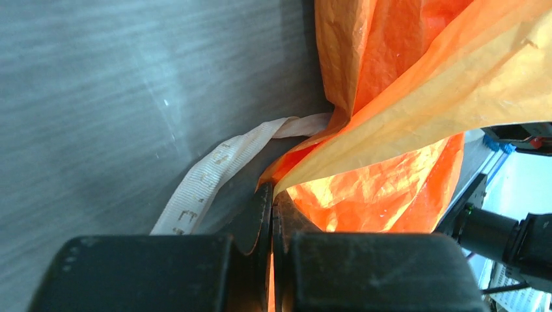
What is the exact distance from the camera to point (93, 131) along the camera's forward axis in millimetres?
95

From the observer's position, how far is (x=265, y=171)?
148mm

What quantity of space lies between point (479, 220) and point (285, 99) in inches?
14.69

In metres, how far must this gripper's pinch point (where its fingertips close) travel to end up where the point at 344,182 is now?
0.049

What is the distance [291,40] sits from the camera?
14.1 cm

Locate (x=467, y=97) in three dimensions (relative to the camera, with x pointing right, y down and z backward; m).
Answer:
(0.083, -0.026, -0.121)

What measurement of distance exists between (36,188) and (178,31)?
0.235 feet

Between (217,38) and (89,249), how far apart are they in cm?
10.3

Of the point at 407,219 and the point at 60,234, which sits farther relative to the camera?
the point at 407,219

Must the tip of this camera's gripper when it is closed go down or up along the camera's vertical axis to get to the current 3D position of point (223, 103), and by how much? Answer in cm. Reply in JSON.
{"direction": "up", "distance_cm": 4.2}

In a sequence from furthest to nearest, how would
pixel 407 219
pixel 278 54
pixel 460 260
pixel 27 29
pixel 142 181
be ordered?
pixel 407 219, pixel 278 54, pixel 142 181, pixel 27 29, pixel 460 260

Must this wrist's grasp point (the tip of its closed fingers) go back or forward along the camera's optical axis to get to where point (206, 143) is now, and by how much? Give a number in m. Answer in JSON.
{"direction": "back", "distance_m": 0.026}

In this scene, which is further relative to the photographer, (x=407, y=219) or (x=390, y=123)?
(x=407, y=219)

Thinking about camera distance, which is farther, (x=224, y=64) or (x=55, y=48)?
(x=224, y=64)

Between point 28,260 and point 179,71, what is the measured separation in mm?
83

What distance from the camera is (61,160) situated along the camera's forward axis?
91 millimetres

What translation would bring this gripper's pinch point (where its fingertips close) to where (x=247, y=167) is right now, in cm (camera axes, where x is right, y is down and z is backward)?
(-1.1, -1.3, 0.8)

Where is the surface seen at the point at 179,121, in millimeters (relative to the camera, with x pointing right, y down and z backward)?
(-39, -14, -114)

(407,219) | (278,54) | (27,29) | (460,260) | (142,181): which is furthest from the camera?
(407,219)

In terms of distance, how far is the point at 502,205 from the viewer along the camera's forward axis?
2.075 ft

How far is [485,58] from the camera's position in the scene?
11.8 cm

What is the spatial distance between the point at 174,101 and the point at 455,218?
41.8cm

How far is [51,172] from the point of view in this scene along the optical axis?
0.090 meters

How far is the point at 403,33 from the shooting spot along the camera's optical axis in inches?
5.69

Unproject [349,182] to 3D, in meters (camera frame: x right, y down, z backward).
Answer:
(0.045, 0.016, -0.171)

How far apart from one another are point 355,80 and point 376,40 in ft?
0.108

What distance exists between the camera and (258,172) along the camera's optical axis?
0.483 feet
